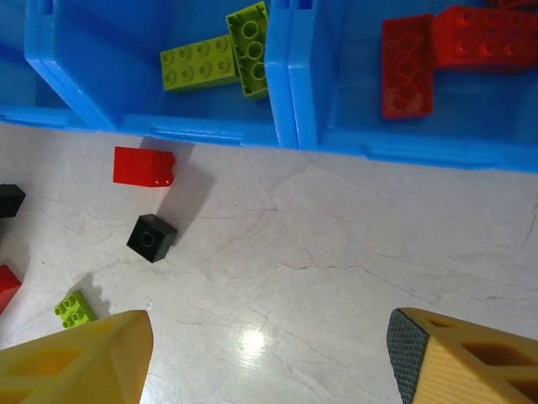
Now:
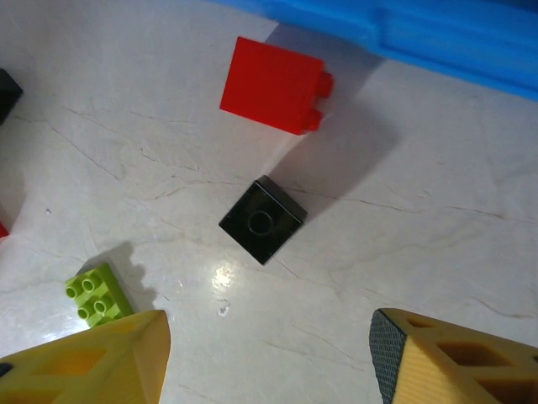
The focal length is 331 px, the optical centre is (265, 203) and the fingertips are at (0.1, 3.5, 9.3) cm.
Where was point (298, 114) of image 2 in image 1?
[146, 177]
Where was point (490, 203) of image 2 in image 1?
[268, 203]
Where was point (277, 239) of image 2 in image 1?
[157, 246]
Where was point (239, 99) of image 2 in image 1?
[122, 175]
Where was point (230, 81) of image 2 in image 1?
[115, 167]
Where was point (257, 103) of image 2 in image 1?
[129, 175]
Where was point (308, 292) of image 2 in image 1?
[192, 280]
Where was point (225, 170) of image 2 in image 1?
[134, 216]
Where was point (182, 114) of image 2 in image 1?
[108, 189]
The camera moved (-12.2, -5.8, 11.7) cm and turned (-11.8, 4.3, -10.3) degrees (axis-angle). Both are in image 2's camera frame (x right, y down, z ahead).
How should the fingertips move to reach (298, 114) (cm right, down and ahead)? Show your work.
Same point in image 1: (146, 177)
Lens distortion: small
With the camera's turn undone = (146, 177) rotated by (11.8, -4.3, 10.3) degrees = (124, 79)
Disparity in x = 124 − 298 = -174 px
Pixels from centre = 124 − 265 = -141 px
Depth = (focal length × move right − pixels from centre × move ahead) / disparity = (331 × (-12.2) − (-141) × 11.7) / (-174) = (-4038.2 − (-1649.7)) / (-174) = -2388.5 / (-174) = 13.7 cm
Right of the camera = (x − centre x) × depth / focal length = (298 − 265) × 13.7 / 331 = 1.4 cm
Down from the camera = (y − centre y) × depth / focal length = (114 − 203) × 13.7 / 331 = -3.7 cm
From the fingertips = (right, down, depth) − fingertips = (1.4, -3.7, 13.7) − (0.1, 3.5, 9.3) = (1.3, -7.2, 4.4) cm
Between the fingers? no
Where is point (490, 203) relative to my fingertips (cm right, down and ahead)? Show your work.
Same point in image 1: (268, 203)
Lens distortion: small
With the camera's turn undone = (268, 203) rotated by (11.8, -4.3, 10.3) degrees = (249, 132)
Disparity in x = 249 − 490 = -241 px
Pixels from centre = 249 − 265 = -16 px
Depth = (focal length × move right − pixels from centre × move ahead) / disparity = (331 × (-12.2) − (-16) × 11.7) / (-241) = (-4038.2 − (-187.2)) / (-241) = -3851 / (-241) = 16.0 cm
Right of the camera = (x − centre x) × depth / focal length = (490 − 265) × 16.0 / 331 = 10.9 cm
Down from the camera = (y − centre y) × depth / focal length = (203 − 203) × 16.0 / 331 = 0.0 cm
From the fingertips = (right, down, depth) − fingertips = (10.9, 0.0, 16.0) − (0.1, 3.5, 9.3) = (10.8, -3.5, 6.7) cm
Between the fingers? no
